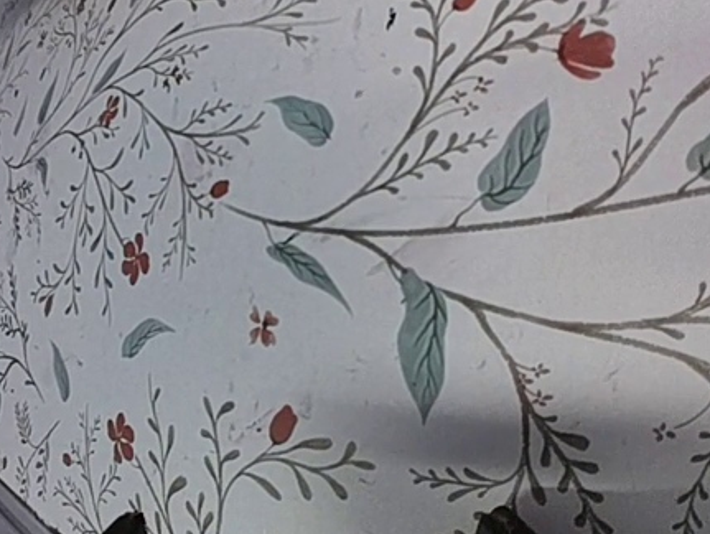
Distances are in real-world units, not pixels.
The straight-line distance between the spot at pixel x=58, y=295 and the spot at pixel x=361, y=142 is 16.5 centimeters.
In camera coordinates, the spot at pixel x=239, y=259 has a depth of 15.1 centimeters.
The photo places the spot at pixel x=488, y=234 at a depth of 10.8 centimeters.
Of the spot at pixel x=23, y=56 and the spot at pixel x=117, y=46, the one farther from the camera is the spot at pixel x=23, y=56.
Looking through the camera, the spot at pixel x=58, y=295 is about 22.1 centimeters away.
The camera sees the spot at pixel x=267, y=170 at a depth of 14.8 centimeters.
